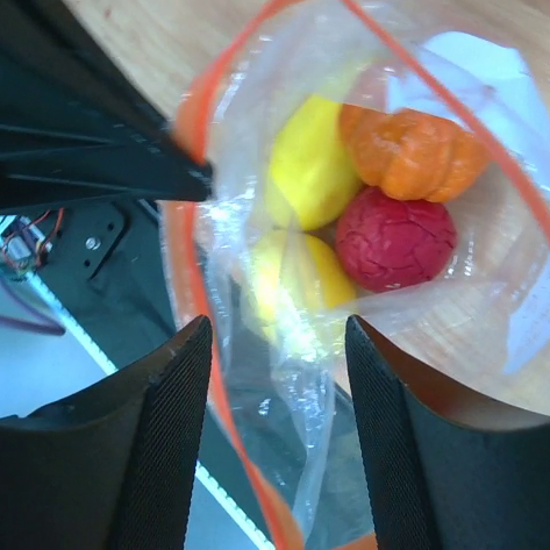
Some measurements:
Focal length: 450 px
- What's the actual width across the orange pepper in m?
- Approximately 0.045 metres.
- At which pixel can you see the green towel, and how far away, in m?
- Not in this picture.
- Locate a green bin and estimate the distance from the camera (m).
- Can't see any green bin.
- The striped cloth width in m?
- No striped cloth visible.
